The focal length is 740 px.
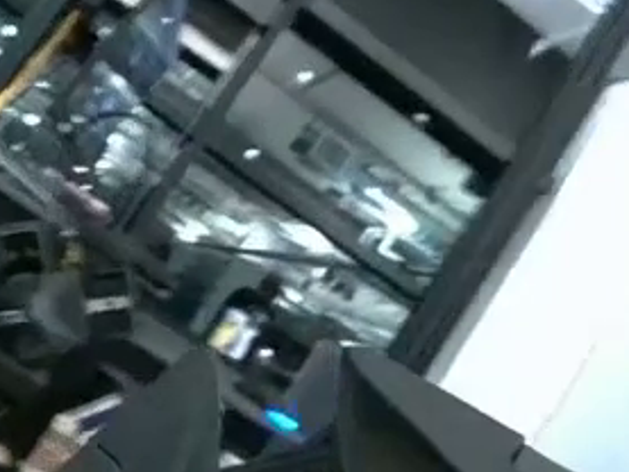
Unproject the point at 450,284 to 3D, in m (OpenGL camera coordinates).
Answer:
(0.137, -0.051, -0.794)

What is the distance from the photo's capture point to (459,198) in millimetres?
3810

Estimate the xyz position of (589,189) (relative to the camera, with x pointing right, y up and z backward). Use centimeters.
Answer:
(120.9, 20.8, -353.9)

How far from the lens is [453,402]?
8.5 centimetres

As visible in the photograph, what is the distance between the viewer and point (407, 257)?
3713 millimetres

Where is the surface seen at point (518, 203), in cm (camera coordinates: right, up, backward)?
(20.5, 3.4, -80.0)

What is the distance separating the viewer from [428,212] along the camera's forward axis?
3753 mm

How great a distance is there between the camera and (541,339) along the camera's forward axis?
3.419m

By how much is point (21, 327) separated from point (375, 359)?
563 millimetres

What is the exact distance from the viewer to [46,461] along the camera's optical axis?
800mm

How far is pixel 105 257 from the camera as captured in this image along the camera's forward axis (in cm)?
64.4

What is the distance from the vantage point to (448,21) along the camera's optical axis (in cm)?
374.3

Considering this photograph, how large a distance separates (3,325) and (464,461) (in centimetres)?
59.3

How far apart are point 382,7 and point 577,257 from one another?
145.9 centimetres

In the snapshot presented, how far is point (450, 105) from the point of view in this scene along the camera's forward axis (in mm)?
3742

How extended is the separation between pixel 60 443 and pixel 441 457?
83.1 centimetres
